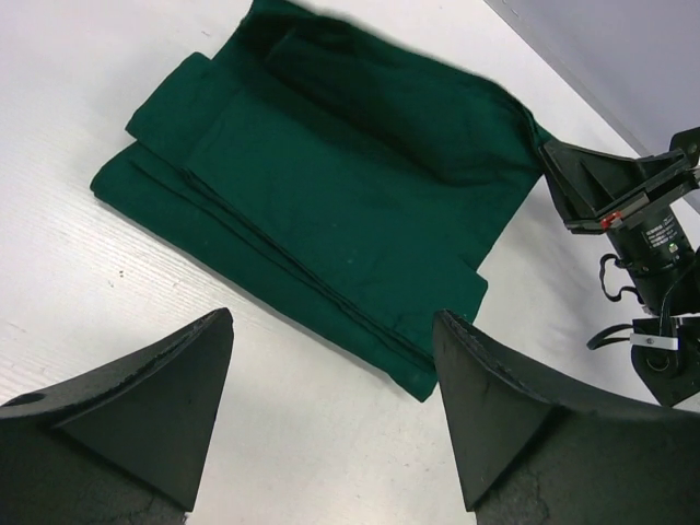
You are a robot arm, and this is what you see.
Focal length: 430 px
Is the gap between the camera and the spot at pixel <561, 457> smaller than 4 centimetres? (yes/no)

no

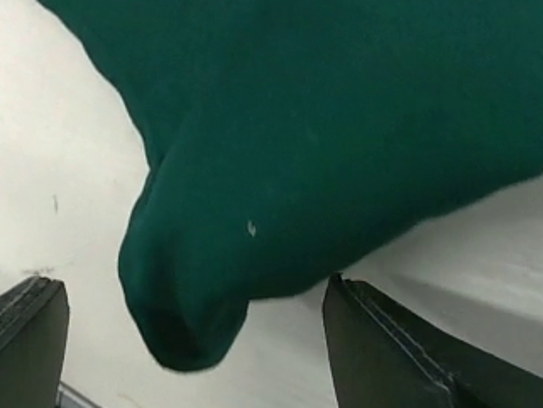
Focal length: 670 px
Is the gap between the camera and the spot at pixel <374, 351> smaller than 6 centimetres? (yes/no)

no

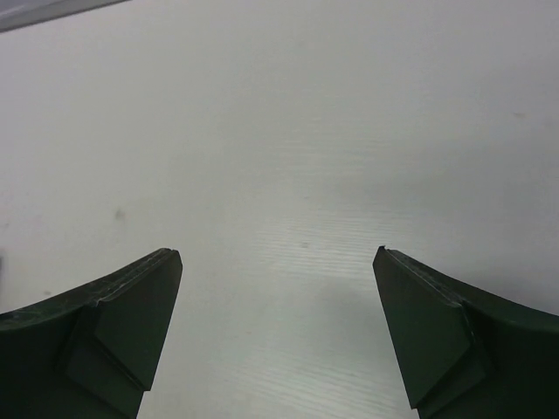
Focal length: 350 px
Is the gap between the camera and the spot at pixel <304, 380> smaller than 10 centimetres? (yes/no)

no

